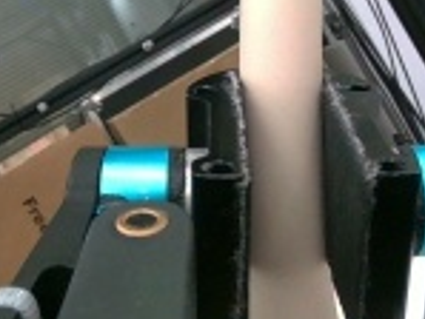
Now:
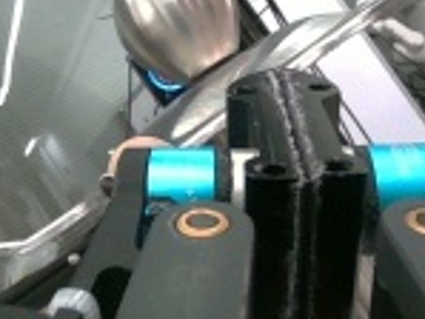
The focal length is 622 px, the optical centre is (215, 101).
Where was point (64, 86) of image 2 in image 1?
out of view
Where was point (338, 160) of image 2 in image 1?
on the gripper
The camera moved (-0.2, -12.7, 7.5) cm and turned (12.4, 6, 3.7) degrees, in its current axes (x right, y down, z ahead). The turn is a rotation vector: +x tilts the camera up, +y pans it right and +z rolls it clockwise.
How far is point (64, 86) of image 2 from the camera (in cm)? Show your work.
Same point in image 1: out of view, so can't triangulate
Estimated depth ≈ 300.4 cm
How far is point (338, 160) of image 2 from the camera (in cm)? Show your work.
Same point in image 1: it moves with the camera, so can't triangulate
Estimated depth ≈ 8.8 cm
